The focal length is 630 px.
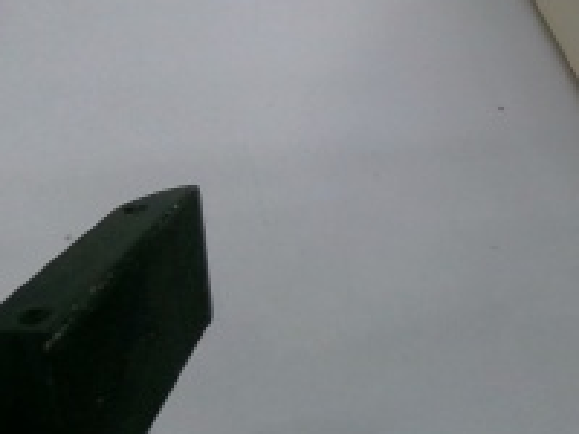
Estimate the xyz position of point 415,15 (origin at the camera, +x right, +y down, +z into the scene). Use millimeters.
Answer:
(50, -79, 239)

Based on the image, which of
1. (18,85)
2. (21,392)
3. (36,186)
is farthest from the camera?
(18,85)

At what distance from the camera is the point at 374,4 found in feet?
0.799

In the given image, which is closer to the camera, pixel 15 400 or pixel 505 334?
pixel 15 400

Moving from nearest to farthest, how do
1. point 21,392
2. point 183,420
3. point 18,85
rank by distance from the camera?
point 21,392 → point 183,420 → point 18,85

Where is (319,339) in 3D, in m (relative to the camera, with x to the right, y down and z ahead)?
(0.008, 0.030, 0.158)

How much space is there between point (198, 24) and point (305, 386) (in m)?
0.144

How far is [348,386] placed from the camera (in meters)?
0.151

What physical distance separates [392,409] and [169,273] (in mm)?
79

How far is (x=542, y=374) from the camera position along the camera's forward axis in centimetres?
14.9

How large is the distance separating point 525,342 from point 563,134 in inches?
3.17

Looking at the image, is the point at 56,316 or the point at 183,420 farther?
the point at 183,420

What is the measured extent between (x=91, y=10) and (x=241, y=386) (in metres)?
0.158

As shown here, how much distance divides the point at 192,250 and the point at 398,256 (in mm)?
88

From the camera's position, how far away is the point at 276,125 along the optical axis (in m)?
0.204

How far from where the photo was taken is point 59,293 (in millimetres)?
73

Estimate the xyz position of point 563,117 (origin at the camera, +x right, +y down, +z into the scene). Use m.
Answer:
(0.094, -0.034, 0.203)

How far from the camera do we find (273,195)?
0.186m

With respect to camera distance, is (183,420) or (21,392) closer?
(21,392)

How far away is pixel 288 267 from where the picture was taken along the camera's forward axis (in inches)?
6.74

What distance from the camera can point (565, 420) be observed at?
0.464ft

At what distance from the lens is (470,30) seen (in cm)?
23.3

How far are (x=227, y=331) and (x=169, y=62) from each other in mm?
106
